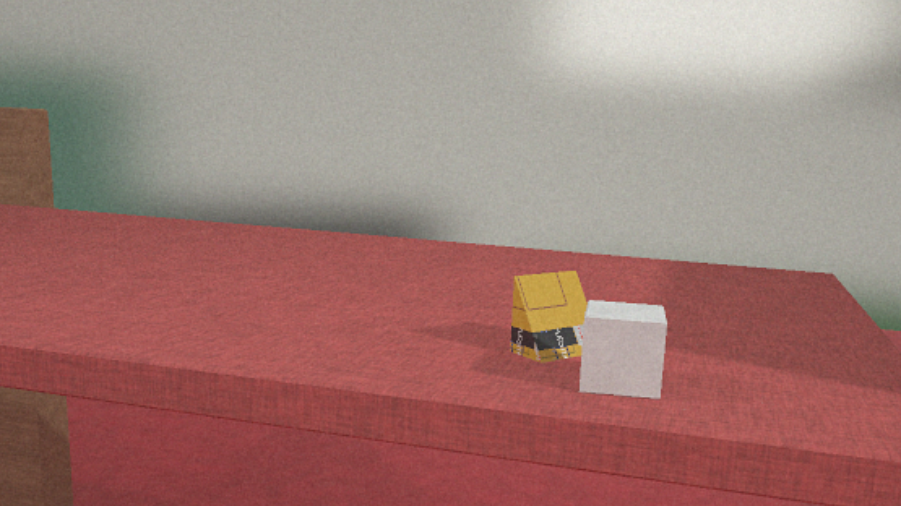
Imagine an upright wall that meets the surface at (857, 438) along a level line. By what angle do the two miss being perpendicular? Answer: Around 0°.
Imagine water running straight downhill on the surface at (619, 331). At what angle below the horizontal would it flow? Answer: Around 90°.
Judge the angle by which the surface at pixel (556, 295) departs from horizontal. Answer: Around 58°.
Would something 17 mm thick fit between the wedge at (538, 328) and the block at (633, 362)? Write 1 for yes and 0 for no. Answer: 1
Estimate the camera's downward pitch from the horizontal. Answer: Around 8°.
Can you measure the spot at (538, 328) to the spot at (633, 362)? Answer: Around 92 mm.
